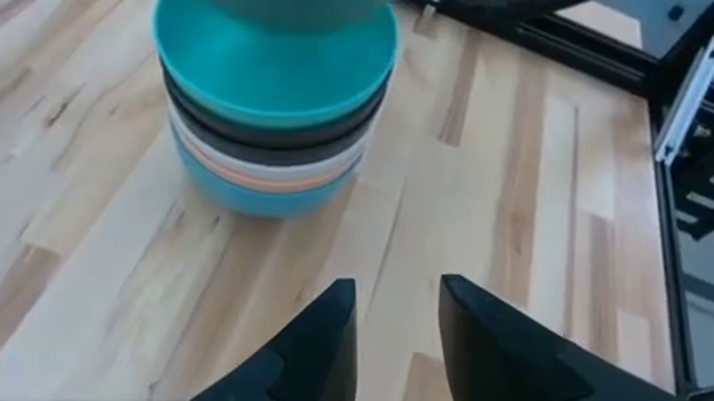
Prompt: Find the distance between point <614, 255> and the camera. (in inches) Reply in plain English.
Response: Seen from the camera, point <614, 255> lies at a depth of 20.4 inches.

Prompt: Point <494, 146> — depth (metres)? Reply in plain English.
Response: Point <494, 146> lies at roughly 0.560 metres from the camera.

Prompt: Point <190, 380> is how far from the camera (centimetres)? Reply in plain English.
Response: Looking through the camera, point <190, 380> is about 34.9 centimetres away.

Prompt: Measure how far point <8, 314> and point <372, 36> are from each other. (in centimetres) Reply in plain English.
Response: Going straight from point <8, 314> to point <372, 36> covers 30.0 centimetres.

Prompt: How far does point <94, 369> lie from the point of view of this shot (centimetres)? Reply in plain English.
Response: Point <94, 369> appears at a camera distance of 33.7 centimetres.

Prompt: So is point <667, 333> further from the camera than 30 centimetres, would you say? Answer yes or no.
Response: yes

